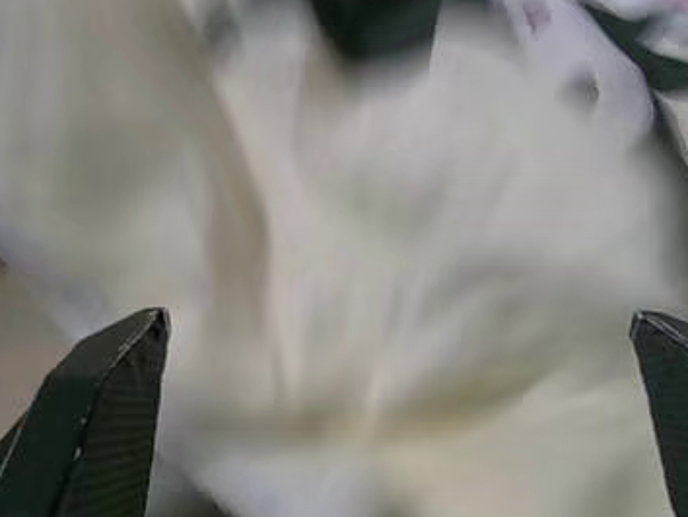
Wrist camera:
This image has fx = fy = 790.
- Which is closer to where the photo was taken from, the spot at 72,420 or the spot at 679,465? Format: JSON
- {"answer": "spot at 72,420"}
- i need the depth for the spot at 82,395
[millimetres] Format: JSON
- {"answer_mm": 84}
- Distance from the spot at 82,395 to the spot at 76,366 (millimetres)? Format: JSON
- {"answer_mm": 8}
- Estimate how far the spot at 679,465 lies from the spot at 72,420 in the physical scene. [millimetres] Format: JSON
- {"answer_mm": 74}
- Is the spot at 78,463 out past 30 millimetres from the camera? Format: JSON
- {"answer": true}
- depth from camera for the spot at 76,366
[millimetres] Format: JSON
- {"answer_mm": 91}
